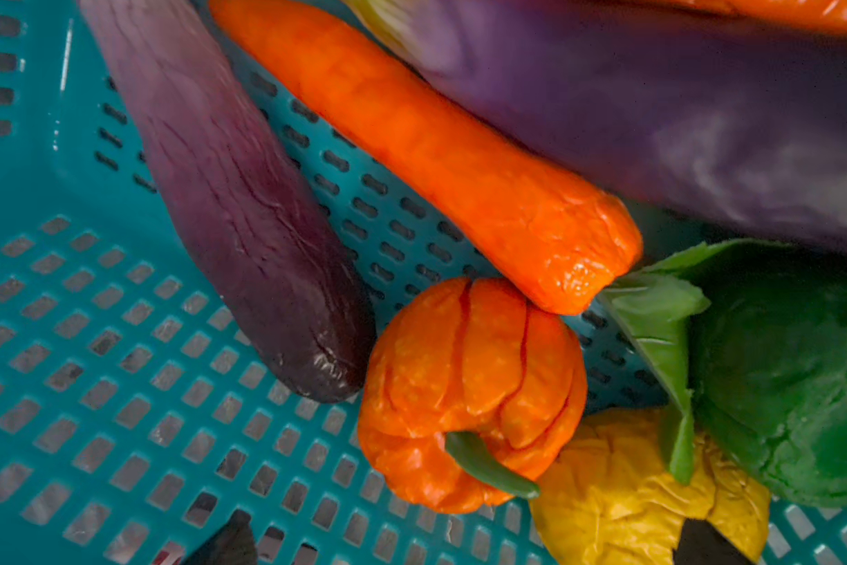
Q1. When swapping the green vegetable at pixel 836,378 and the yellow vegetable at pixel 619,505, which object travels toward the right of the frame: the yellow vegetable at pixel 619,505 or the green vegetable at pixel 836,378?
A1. The yellow vegetable

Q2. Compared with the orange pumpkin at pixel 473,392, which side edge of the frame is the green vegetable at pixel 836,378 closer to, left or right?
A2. Right

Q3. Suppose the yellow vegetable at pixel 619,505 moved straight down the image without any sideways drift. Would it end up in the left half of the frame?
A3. No

